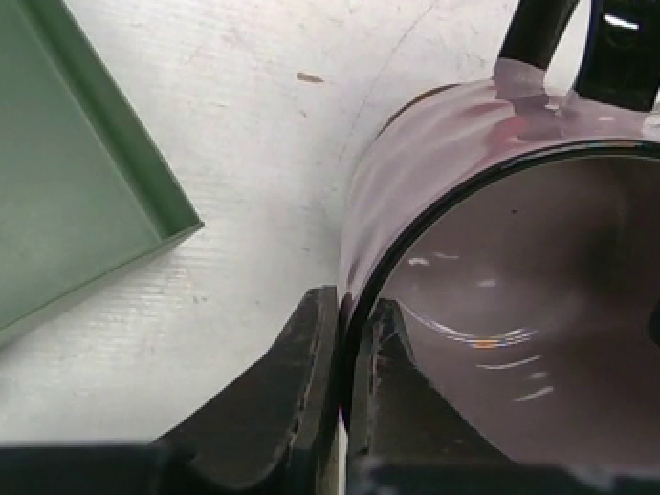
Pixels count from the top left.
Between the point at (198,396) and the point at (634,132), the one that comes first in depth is the point at (634,132).
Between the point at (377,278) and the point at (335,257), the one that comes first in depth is the point at (377,278).
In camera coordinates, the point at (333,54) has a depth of 344 mm.
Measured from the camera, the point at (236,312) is 318 mm away.
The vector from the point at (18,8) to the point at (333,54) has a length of 132 mm.
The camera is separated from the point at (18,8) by 302 mm.
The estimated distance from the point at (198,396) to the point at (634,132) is 228 mm.
